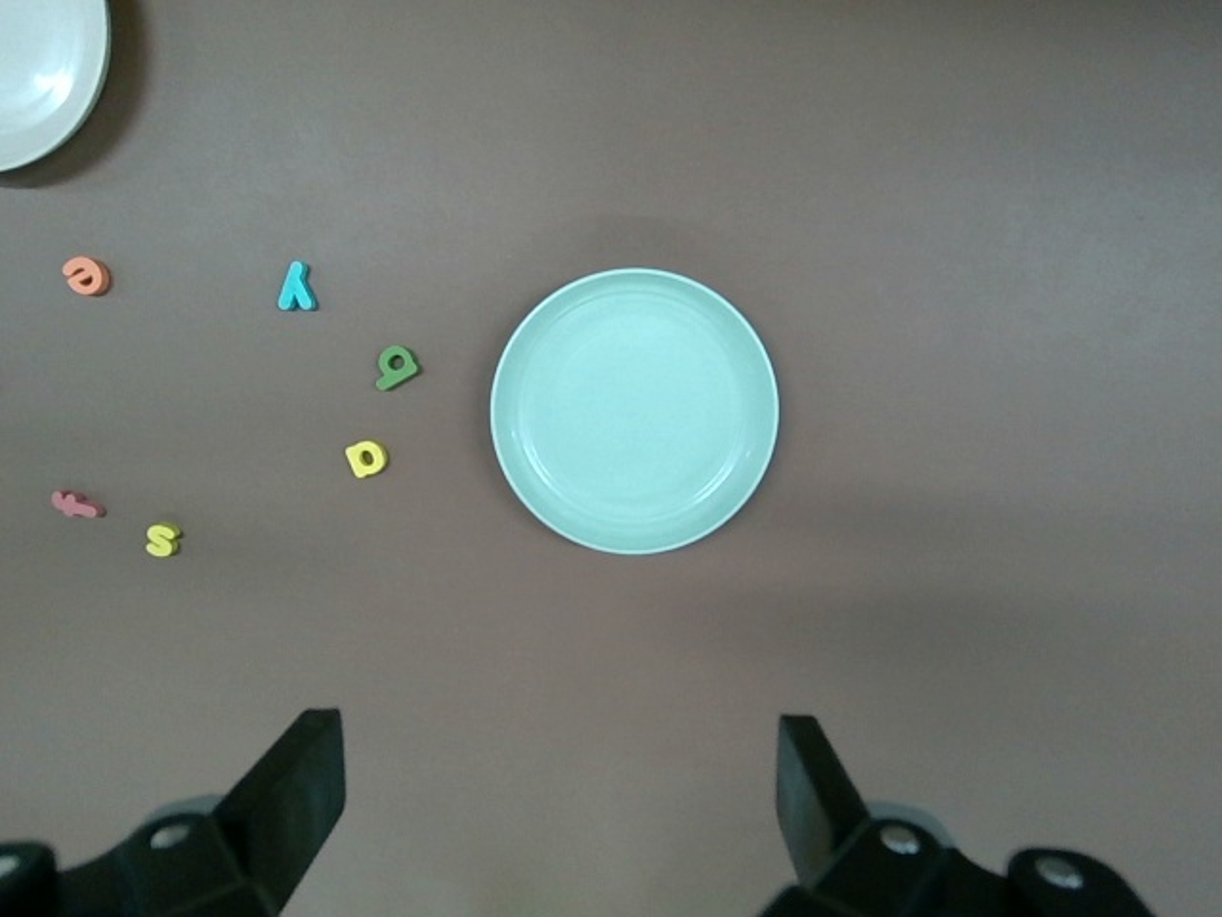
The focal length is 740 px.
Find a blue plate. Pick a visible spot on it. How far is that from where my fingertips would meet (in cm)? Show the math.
Where the fingertips would meet: at (567, 730), depth: about 16.4 cm
Blue plate: at (634, 390), depth: about 52.7 cm
Forward = object depth - fingertip depth = 52.7 - 16.4 = 36.3 cm
Right of the fingertips: about 2.4 cm
Down from the fingertips: about -11.0 cm
Straight-line distance = sqrt(forward^2 + right^2 + down^2) = sqrt(36.3^2 + 2.4^2 + (-11.0)^2) = 38.0 cm
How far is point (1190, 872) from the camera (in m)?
0.605
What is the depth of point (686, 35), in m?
0.488
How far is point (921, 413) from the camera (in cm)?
53.5
